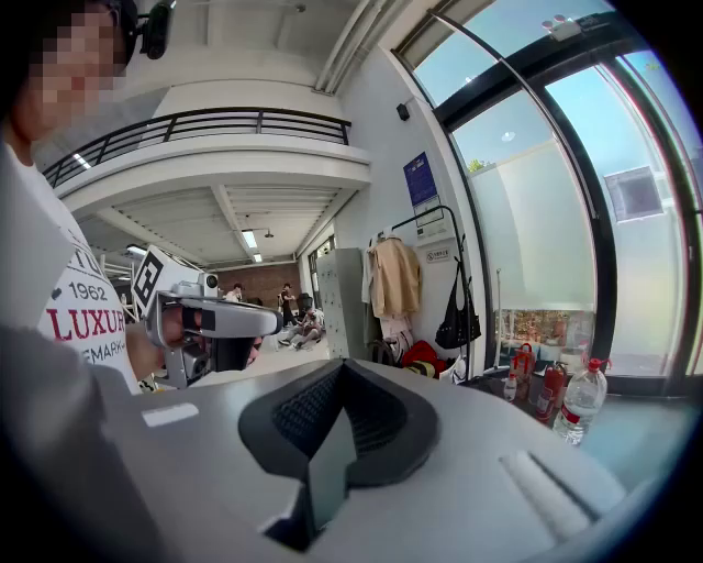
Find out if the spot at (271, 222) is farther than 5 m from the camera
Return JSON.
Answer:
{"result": false}
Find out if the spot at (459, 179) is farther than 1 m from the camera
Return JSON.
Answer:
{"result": true}
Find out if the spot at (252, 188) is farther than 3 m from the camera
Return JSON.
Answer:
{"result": false}
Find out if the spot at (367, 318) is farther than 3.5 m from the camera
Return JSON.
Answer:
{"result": false}
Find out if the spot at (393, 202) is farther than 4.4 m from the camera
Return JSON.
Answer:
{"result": false}
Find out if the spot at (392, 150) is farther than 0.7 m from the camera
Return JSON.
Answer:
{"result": true}
